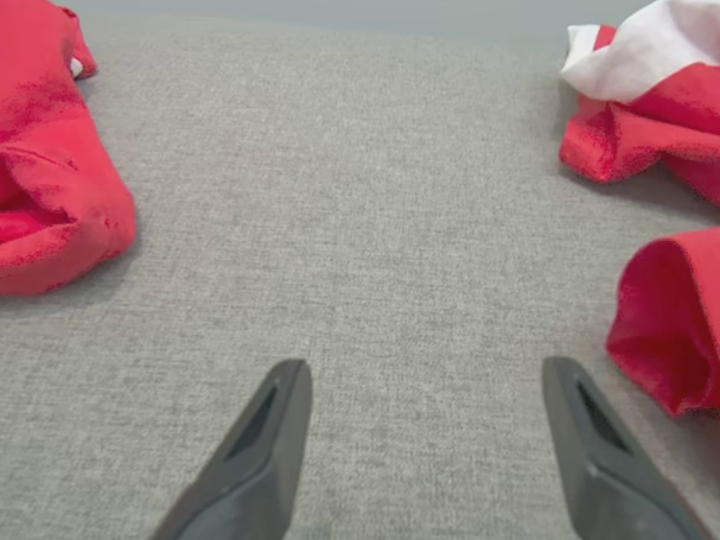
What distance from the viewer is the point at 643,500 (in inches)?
2.59

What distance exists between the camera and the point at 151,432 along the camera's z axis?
0.15m

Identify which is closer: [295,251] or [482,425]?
[482,425]

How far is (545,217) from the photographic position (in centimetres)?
21.4

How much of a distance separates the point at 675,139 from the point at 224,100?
0.650 ft

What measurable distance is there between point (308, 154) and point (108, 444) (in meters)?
0.14

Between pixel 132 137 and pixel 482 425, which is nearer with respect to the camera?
pixel 482 425

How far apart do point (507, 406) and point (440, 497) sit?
32mm

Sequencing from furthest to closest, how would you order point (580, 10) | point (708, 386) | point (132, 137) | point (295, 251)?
1. point (580, 10)
2. point (132, 137)
3. point (295, 251)
4. point (708, 386)

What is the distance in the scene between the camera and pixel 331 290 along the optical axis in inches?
7.28

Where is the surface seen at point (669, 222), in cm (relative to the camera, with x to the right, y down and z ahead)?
(11.9, -1.9, 21.2)

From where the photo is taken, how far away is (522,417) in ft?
0.49

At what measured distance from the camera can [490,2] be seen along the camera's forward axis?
2.136ft

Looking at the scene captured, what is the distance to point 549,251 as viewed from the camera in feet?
0.65

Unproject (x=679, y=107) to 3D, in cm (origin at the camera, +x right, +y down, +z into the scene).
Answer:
(12.2, -6.3, 21.3)

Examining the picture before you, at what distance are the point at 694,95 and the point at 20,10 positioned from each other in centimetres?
27.7

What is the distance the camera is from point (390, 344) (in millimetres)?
168

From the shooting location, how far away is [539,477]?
137 millimetres

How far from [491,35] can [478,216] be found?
1.729 feet

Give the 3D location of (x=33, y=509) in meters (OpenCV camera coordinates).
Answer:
(-0.075, 0.055, 0.137)

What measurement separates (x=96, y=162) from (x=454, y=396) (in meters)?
0.16

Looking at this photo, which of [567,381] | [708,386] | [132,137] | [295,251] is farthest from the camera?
[132,137]

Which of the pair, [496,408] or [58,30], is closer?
[496,408]
